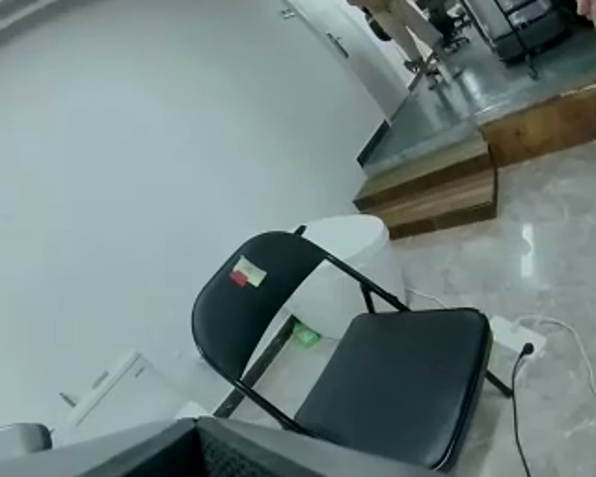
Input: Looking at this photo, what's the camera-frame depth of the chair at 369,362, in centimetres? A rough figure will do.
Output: 70cm
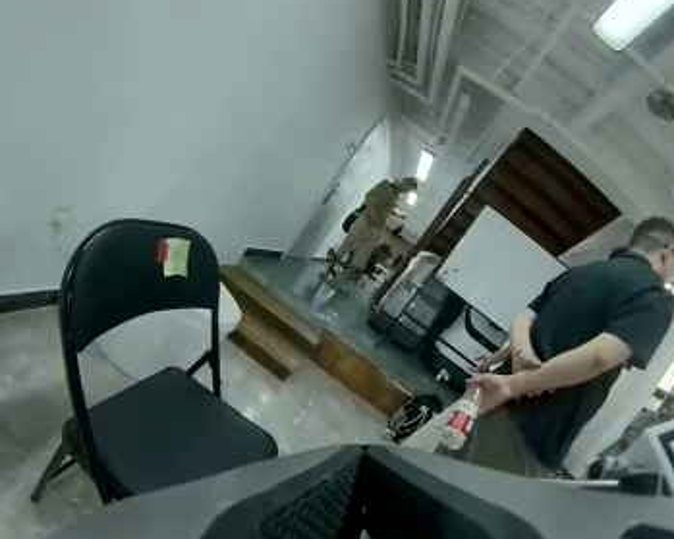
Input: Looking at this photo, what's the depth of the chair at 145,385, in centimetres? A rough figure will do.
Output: 64cm
